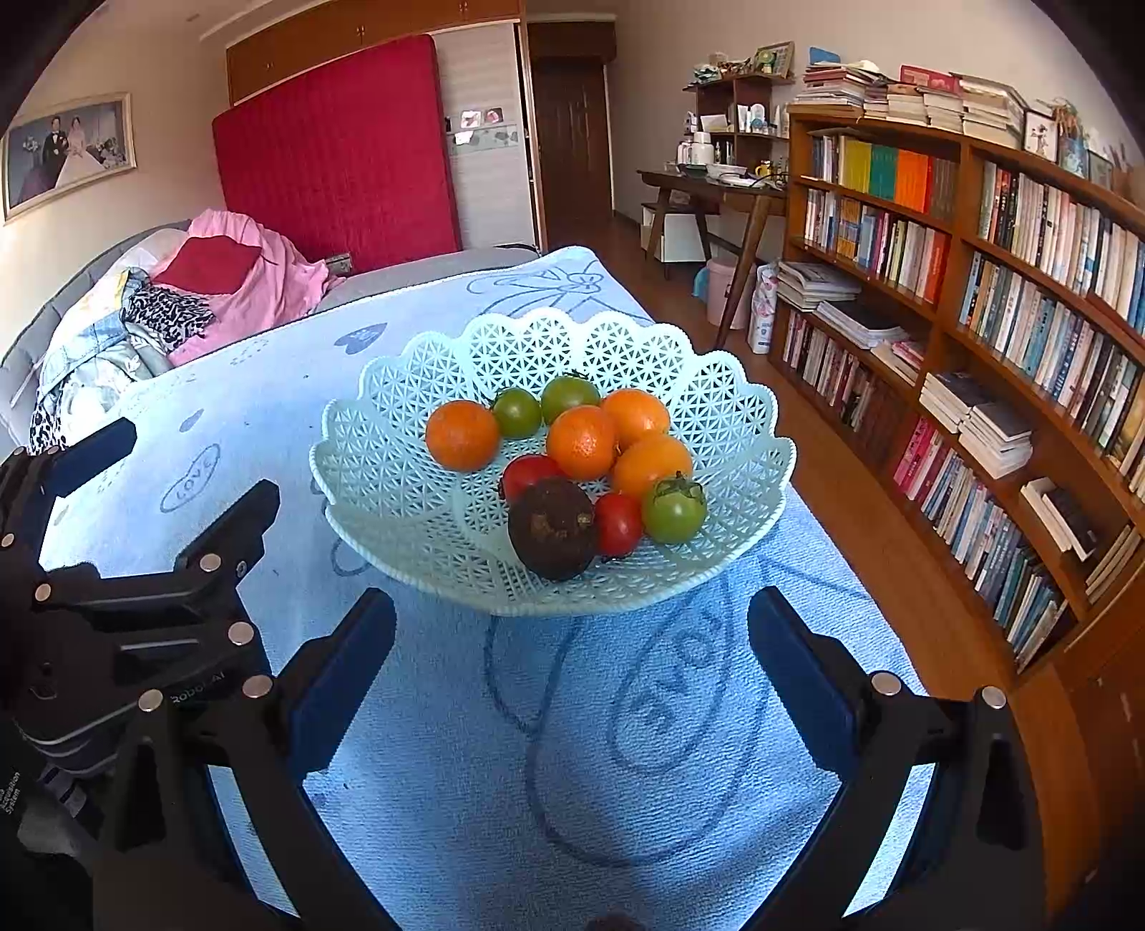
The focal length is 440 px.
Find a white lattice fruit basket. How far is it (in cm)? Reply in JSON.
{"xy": [431, 525], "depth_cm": 19.8}
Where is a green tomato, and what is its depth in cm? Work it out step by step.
Location: (673, 508)
Opposite edges: (656, 541), (690, 479)
Span in the image = √((690 - 656)² + (541 - 479)²) = 71 px
Actual span ≈ 2.9 cm
Distance from the camera = focal length × actual span / span in the image = 440 × 2.9 / 71 = 18.0 cm
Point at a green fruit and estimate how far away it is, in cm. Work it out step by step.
Location: (566, 392)
Opposite edges: (541, 405), (592, 385)
Span in the image = √((592 - 541)² + (405 - 385)²) = 55 px
Actual span ≈ 3.1 cm
Distance from the camera = focal length × actual span / span in the image = 440 × 3.1 / 55 = 24.8 cm
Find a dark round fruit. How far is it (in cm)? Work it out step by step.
Location: (550, 518)
Opposite edges: (544, 479), (560, 580)
Span in the image = √((560 - 544)² + (580 - 479)²) = 102 px
Actual span ≈ 4.2 cm
Distance from the camera = focal length × actual span / span in the image = 440 × 4.2 / 102 = 18.1 cm
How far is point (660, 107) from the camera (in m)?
2.619
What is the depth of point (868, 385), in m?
1.199
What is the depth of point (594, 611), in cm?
12.0
